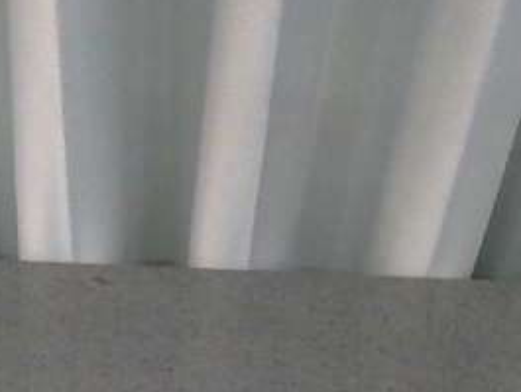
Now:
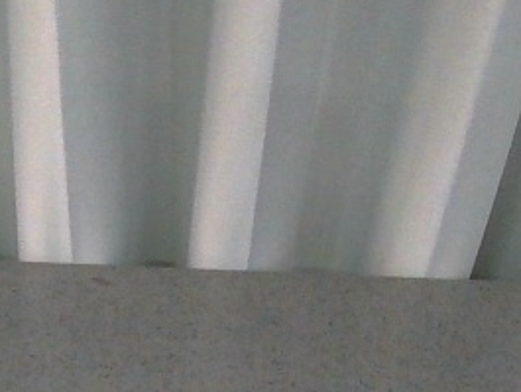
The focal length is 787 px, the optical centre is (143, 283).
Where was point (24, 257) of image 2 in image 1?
[24, 256]
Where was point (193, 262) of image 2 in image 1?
[194, 262]
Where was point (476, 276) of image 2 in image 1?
[477, 276]
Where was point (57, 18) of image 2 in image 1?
[58, 17]
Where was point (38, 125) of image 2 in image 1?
[38, 124]
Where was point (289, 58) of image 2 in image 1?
[291, 57]
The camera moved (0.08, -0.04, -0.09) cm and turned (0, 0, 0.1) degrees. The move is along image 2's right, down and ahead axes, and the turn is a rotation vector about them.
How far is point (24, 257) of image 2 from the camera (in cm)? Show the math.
Match in image 1: (24, 256)
Lens distortion: small
Corrected for the turn = (24, 256) rotated by (0, 0, -0.1) degrees = (24, 256)
Parallax in y = 256 − 257 = -1 px, too small to triangulate
Depth ≈ 68.1 cm
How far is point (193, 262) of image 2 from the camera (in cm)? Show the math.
Match in image 1: (194, 262)
Lens distortion: small
Corrected for the turn = (194, 262) rotated by (0, 0, -0.1) degrees = (194, 262)
Parallax in x = 194 − 193 = 1 px, too small to triangulate
Depth ≈ 68.5 cm
